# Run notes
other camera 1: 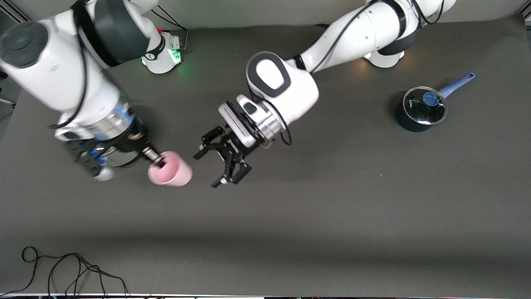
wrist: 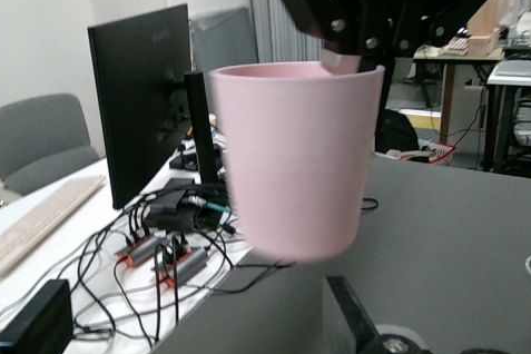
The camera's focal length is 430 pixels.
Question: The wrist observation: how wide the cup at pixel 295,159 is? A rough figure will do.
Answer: 3 inches

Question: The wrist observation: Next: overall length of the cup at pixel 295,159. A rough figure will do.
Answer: 5 inches

